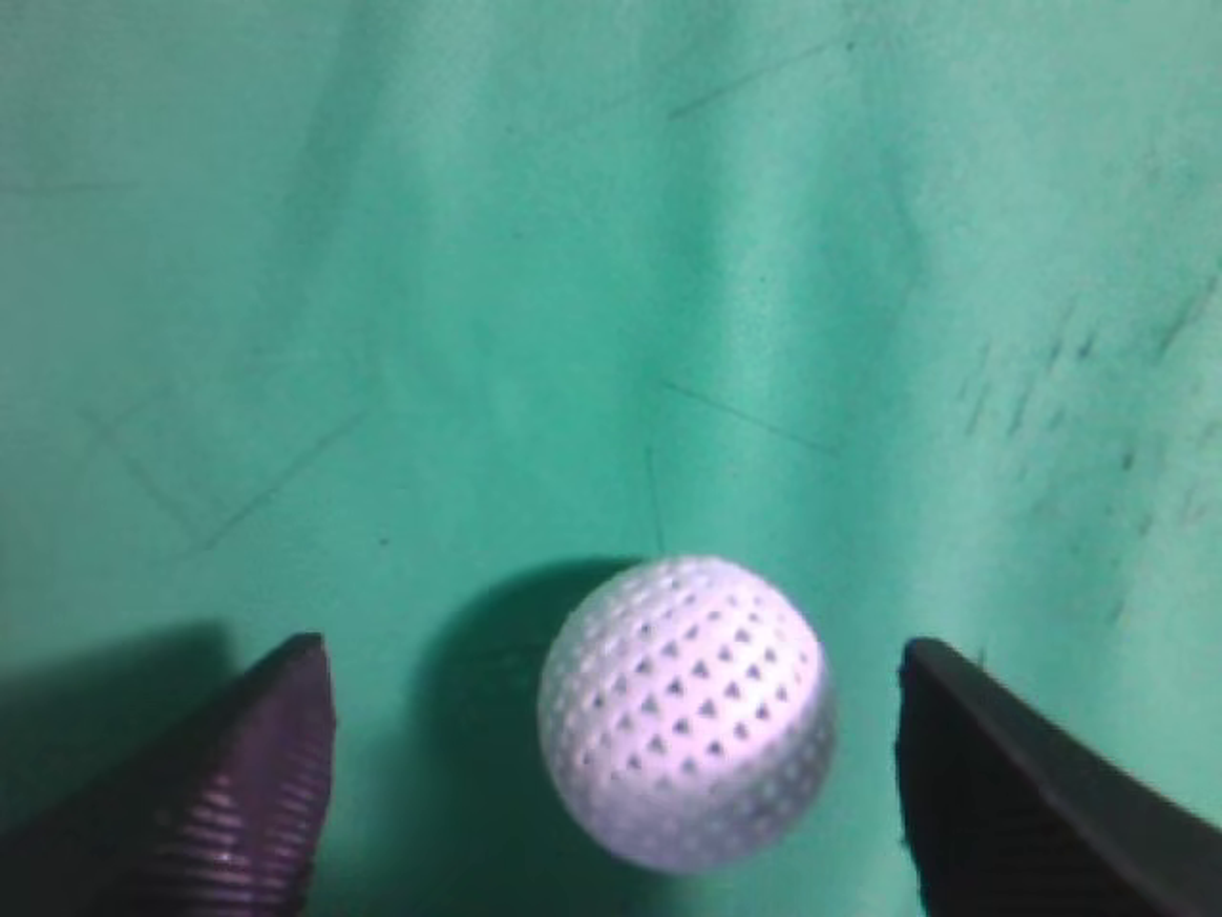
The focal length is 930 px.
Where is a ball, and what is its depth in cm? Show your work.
Position in the image: (688, 711)
Edges: (649, 564), (724, 865)
Apparent size = √((724 − 649)² + (865 − 564)²) = 310 px
Actual size ≈ 3.8 cm
Depth = focal length × actual size / apparent size = 930 × 3.8 / 310 = 11.4 cm
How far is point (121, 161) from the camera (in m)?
0.15
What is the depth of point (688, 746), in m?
0.11
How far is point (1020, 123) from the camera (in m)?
0.15
